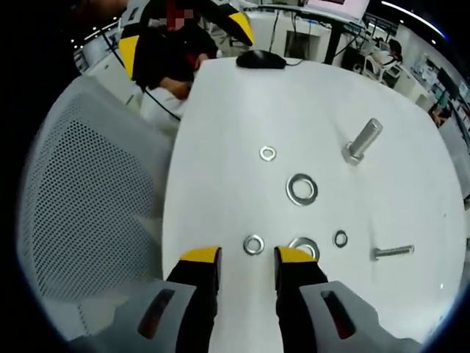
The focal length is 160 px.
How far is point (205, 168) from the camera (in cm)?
17.1
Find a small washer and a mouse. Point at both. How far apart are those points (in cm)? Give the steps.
Small washer: at (253, 237), depth ≈ 13.7 cm
Mouse: at (252, 59), depth ≈ 25.8 cm
Difference across the image ≈ 30.9 cm
Depth difference = 25.8 - 13.7 = 12.1 cm
Total distance = sqrt(difference across the image^2 + depth difference^2) = sqrt(30.9^2 + 12.1^2) = 33.2 cm
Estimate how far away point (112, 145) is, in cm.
11.9
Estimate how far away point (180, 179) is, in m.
0.166
